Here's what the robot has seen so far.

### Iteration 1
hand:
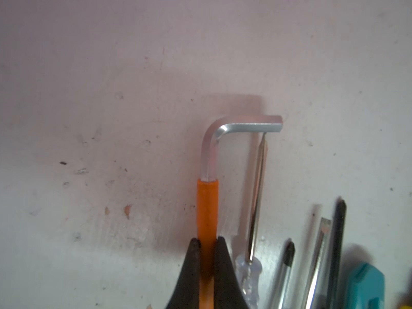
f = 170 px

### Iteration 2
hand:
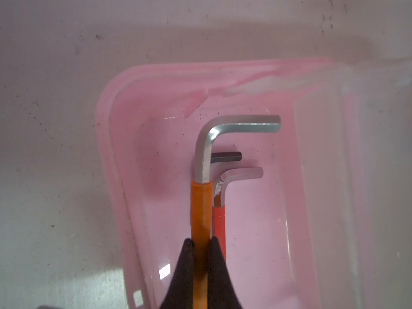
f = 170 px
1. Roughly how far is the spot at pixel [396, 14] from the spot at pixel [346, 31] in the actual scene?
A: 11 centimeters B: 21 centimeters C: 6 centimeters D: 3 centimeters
A
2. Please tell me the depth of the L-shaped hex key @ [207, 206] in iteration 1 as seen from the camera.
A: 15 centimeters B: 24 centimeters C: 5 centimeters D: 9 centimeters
D
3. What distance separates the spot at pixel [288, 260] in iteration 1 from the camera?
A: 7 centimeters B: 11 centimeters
B

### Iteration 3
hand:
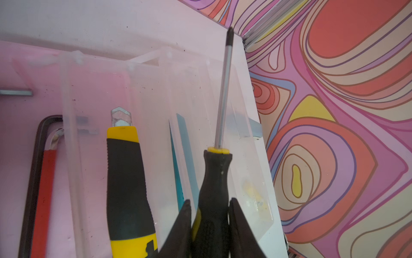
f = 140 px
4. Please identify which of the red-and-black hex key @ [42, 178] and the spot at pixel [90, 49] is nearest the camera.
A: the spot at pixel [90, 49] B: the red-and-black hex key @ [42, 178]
B
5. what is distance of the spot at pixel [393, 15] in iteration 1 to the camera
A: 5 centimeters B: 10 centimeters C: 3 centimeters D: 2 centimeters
B
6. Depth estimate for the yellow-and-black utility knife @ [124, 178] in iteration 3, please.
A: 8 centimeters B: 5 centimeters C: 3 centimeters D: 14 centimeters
D
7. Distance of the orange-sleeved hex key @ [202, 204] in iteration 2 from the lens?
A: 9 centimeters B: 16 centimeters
A
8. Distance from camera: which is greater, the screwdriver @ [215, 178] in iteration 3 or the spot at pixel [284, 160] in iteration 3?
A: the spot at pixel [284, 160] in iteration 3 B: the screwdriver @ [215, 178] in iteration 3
A
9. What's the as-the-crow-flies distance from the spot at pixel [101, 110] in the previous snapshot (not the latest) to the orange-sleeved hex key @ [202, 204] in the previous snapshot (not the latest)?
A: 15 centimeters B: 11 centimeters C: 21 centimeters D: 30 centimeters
B
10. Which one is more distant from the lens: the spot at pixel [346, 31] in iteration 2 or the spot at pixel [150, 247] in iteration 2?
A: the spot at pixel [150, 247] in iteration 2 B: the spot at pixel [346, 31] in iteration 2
B
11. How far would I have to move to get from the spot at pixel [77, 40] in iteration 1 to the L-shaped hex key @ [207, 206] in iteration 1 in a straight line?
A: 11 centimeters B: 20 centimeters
A
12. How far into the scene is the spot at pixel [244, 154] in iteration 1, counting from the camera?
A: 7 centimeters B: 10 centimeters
B
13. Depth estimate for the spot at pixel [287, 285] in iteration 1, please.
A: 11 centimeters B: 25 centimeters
A
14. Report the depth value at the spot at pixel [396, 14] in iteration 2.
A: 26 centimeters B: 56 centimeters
A
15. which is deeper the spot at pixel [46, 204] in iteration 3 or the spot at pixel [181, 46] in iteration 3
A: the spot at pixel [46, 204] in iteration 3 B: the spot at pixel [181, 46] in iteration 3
B
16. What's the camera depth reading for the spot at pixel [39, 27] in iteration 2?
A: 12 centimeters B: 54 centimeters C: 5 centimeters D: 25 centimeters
A
